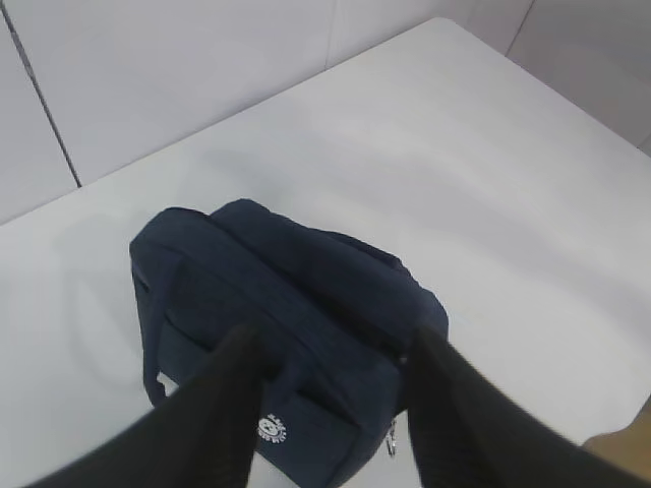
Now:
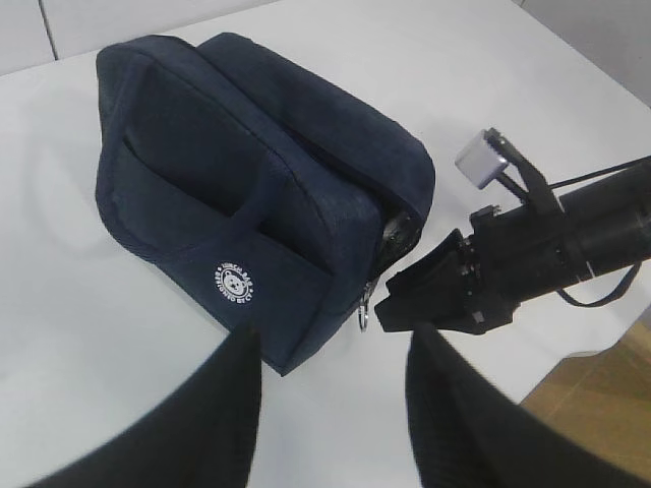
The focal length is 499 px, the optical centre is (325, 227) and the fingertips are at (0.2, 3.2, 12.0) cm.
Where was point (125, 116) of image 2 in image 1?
[164, 302]
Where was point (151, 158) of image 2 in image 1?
[185, 326]
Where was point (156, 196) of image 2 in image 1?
[191, 358]
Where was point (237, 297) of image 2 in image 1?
[271, 437]
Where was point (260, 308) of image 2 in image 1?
[294, 447]
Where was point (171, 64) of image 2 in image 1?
[200, 260]
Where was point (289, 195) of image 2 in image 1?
[317, 377]
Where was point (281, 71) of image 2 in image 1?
[299, 239]
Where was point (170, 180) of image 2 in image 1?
[204, 345]
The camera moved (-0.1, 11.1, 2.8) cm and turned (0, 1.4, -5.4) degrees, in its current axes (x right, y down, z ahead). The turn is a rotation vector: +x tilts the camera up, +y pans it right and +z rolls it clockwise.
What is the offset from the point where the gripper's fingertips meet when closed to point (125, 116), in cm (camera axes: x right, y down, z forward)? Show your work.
Match in image 1: (164, 302)
Lens distortion: small
Without the rotation = (164, 302) rotated by (0, -1.4, 5.4) degrees = (144, 286)
Parallax in y = 286 - 116 = 170 px
Pixels from centre = 286 - 227 = 59 px
Depth = (focal length × move down - pixels from centre × move ahead) / parallax = (499 × 11.1 - 59 × 2.8) / 170 = (5538.9 - 165.2) / 170 = 5373.7 / 170 = 31.6 cm
Right of the camera ≈ -12.5 cm
Down from the camera ≈ -7.0 cm
From the fingertips = (right, down, depth) - fingertips = (-12.5, -7.0, 31.6) - (0.2, 3.2, 12.0) = (-12.7, -10.2, 19.6) cm
Would the fingertips close on that exact spot? no
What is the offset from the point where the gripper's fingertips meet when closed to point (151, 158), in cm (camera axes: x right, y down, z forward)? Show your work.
Match in image 1: (185, 326)
Lens distortion: small
Without the rotation = (185, 326) rotated by (0, -1.4, 5.4) degrees = (163, 312)
Parallax in y = 312 - 158 = 154 px
Pixels from centre = 312 - 227 = 85 px
Depth = (focal length × move down - pixels from centre × move ahead) / parallax = (499 × 11.1 - 85 × 2.8) / 154 = (5538.9 - 238) / 154 = 5300.9 / 154 = 34.4 cm
Right of the camera = (x - centre x) × depth / focal length = (151 - 325) × 34.4 / 499 = -12.0 cm
Down from the camera = (y - centre y) × depth / focal length = (158 - 227) × 34.4 / 499 = -4.8 cm
From the fingertips = (right, down, depth) - fingertips = (-12.0, -4.8, 34.4) - (0.2, 3.2, 12.0) = (-12.2, -8.0, 22.4) cm
Would the fingertips close on that exact spot? no
